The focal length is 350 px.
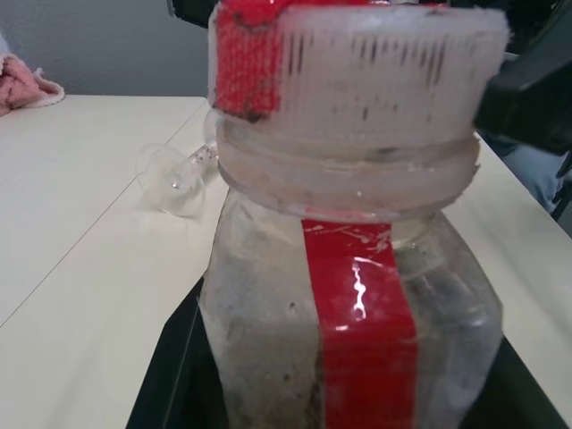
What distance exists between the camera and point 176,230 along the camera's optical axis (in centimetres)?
30.7

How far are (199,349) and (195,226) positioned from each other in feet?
0.848

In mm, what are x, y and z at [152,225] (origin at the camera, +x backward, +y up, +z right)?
(-314, -8, -120)

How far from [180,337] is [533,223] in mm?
353

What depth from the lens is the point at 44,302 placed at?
0.801 feet

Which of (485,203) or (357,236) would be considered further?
(485,203)

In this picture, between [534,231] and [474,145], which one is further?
[534,231]

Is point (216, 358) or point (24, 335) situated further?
point (24, 335)

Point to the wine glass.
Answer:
(174,174)

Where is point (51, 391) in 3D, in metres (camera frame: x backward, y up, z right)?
(-0.192, -0.097, -0.130)

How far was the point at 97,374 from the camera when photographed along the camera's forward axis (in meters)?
0.200

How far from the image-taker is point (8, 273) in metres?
0.271

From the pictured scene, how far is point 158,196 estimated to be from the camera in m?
0.349

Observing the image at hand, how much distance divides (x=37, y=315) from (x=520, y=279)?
344 millimetres

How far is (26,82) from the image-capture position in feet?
1.915

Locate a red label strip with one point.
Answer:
(357, 314)

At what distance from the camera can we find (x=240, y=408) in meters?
0.061

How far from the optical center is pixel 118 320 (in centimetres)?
22.9
